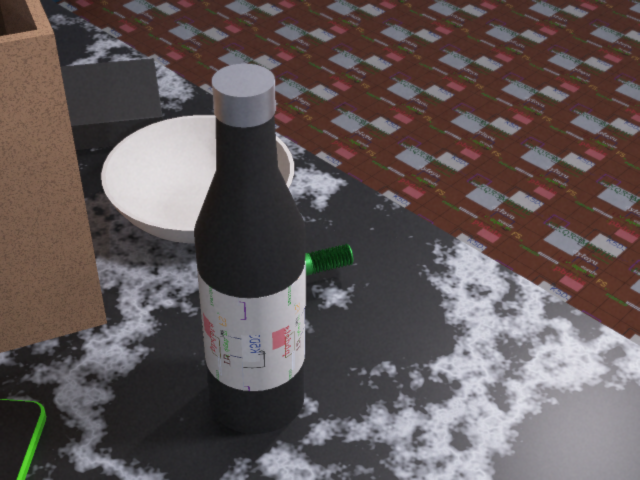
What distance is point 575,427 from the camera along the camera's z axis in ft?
1.979

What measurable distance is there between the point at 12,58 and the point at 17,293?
0.542 ft

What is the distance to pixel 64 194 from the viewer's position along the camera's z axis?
587 mm

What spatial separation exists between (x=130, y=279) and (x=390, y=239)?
19.3cm

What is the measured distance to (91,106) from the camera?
2.686ft

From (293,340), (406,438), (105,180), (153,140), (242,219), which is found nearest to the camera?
(242,219)

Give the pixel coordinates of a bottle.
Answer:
[251, 263]

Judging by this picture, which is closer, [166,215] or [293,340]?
[293,340]

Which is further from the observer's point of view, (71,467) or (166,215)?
(166,215)

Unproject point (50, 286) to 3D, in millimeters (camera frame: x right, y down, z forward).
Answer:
(-172, 30, 626)

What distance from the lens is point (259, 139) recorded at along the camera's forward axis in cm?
47.5

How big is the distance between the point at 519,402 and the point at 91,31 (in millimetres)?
582

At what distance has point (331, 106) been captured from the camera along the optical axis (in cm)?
244.5

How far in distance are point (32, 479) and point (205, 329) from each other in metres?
0.135

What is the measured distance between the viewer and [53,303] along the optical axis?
2.084ft

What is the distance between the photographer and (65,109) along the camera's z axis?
1.810 feet

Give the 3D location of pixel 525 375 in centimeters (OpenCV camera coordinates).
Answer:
(13.3, 8.8, 63.5)

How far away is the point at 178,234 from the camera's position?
68.2 centimetres
